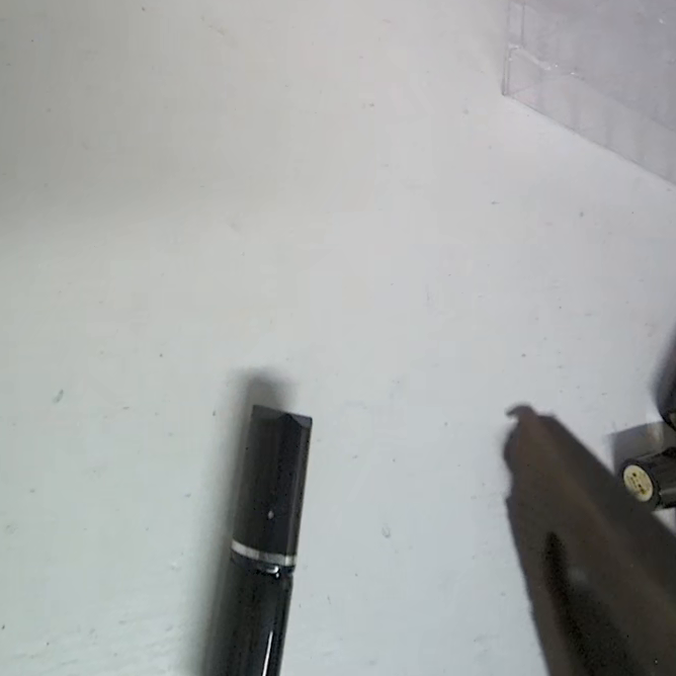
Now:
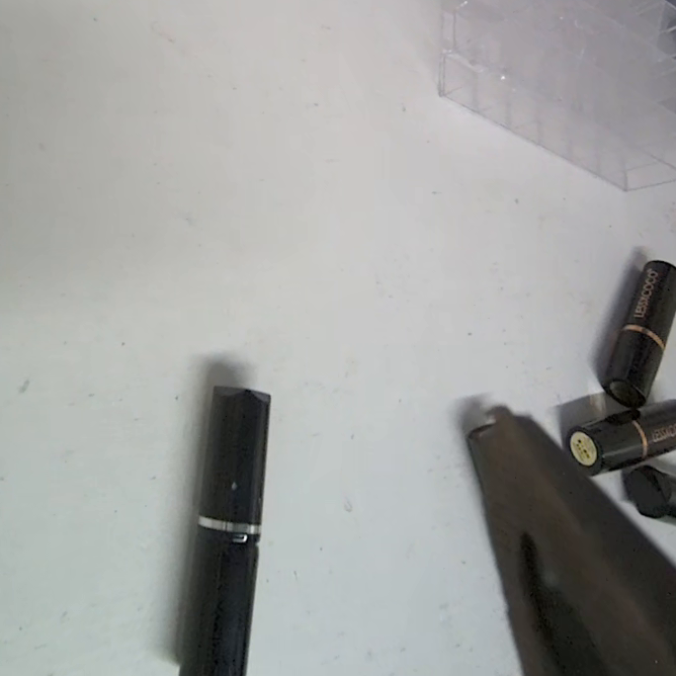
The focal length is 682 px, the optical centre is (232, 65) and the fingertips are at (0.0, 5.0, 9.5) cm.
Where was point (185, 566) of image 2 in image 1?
[217, 588]
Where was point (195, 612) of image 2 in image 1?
[225, 635]
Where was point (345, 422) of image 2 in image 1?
[388, 445]
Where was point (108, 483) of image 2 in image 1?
[141, 499]
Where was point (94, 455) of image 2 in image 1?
[128, 470]
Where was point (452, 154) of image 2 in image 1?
[515, 160]
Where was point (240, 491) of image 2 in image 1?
[277, 519]
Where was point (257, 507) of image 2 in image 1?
[293, 535]
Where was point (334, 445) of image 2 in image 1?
[375, 469]
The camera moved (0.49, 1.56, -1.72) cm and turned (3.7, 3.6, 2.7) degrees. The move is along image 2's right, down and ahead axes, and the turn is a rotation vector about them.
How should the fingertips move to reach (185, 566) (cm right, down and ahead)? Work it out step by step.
Same point in image 1: (217, 588)
Lens distortion: small
With the camera's turn undone = (217, 588) rotated by (-3.7, -3.6, -2.7) degrees = (199, 664)
Shift in y = 664 - 566 = 98 px
Pixels from centre = 664 - 65 = 599 px
Depth = (focal length × move down - pixels from centre × move ahead) / shift = (682 × 1.56 - 599 × (-1.72)) / 98 = (1063.92 - (-1030.28)) / 98 = 2094.2 / 98 = 21.4 cm
Right of the camera ≈ -1.5 cm
Down from the camera ≈ 14.8 cm
Offset = (right, down, depth) - fingertips = (-1.5, 14.8, 21.4) - (0.0, 5.0, 9.5) = (-1.5, 9.8, 11.9) cm
Is that point where the fingertips would close? no
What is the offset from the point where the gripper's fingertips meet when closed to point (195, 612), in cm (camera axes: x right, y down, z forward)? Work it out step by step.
Same point in image 1: (225, 635)
Lens distortion: small
With the camera's turn undone = (225, 635) rotated by (-3.7, -3.6, -2.7) degrees = (210, 716)
Shift in y = 716 - 612 = 104 px
Pixels from centre = 716 - 65 = 651 px
Depth = (focal length × move down - pixels from centre × move ahead) / shift = (682 × 1.56 - 651 × (-1.72)) / 104 = (1063.92 - (-1119.72)) / 104 = 2183.64 / 104 = 21.0 cm
Right of the camera ≈ -1.1 cm
Down from the camera ≈ 15.8 cm
Offset = (right, down, depth) - fingertips = (-1.1, 15.8, 21.0) - (0.0, 5.0, 9.5) = (-1.1, 10.8, 11.5) cm
Is that point where the fingertips would close? no
